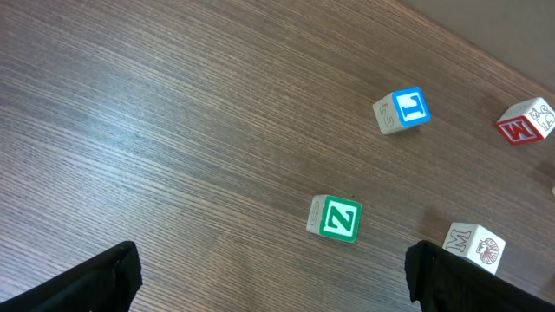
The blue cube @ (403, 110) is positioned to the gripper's right.
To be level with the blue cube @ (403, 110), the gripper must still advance 15.9 centimetres.
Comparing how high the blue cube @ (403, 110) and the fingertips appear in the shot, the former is higher.
